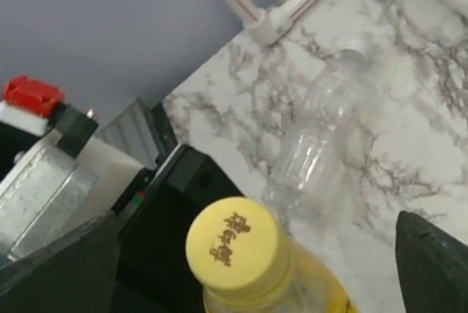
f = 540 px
**Compute the distance from the fingertips to the yellow bottle. Give it in inches.**
1.2

**State the distance between the gripper fingertips and the yellow cap. Give it in inches.**
0.6

